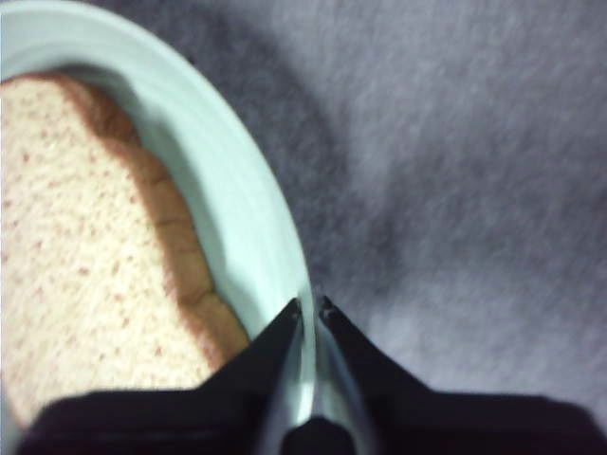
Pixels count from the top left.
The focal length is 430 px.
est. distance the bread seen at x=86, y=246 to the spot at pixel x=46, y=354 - 5.3 centimeters
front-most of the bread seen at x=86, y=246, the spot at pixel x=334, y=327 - the spot at pixel x=334, y=327
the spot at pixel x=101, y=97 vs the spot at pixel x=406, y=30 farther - the spot at pixel x=101, y=97
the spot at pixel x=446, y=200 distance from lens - 13.2 centimeters
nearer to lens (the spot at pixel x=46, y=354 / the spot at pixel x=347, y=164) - the spot at pixel x=347, y=164
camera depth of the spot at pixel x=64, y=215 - 16.0 centimeters
